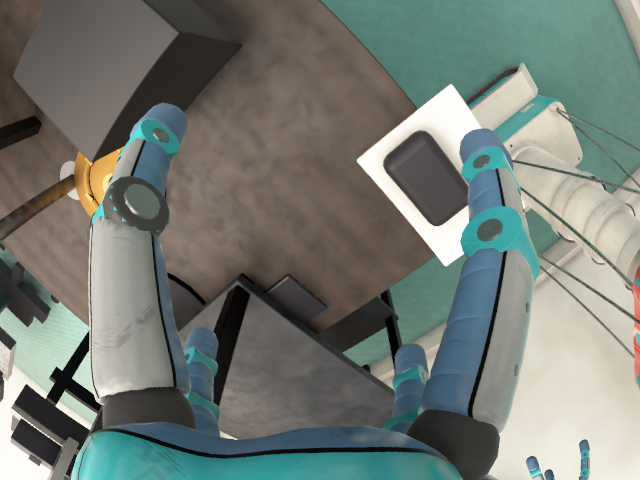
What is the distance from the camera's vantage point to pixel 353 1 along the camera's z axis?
2.704 feet

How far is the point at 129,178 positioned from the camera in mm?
60

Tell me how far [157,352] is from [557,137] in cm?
109.5

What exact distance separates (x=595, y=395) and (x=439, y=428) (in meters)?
1.230

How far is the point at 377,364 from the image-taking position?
1.584 metres

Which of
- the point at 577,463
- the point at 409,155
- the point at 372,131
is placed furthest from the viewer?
the point at 577,463

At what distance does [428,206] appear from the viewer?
0.323 meters

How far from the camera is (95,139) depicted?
0.578 ft

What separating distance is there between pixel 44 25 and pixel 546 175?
90.3cm

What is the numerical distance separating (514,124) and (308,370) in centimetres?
87.9

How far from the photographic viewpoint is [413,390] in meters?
0.121

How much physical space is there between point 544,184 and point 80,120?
85.3cm

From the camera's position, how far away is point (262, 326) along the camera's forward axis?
42.2cm

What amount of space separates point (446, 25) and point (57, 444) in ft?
5.060

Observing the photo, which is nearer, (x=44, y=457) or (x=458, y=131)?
(x=458, y=131)

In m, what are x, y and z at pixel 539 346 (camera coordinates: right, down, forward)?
(0.854, 0.414, 1.031)

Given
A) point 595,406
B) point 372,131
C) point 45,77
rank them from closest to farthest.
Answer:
point 45,77
point 372,131
point 595,406

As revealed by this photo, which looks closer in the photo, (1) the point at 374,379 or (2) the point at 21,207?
(2) the point at 21,207

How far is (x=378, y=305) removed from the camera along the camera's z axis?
0.736 meters

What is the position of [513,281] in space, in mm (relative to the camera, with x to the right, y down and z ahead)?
(35, 7, 51)

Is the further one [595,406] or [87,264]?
[595,406]

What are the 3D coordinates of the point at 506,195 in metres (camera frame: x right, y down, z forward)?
(0.043, -0.010, 0.067)

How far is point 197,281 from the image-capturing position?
1.375ft
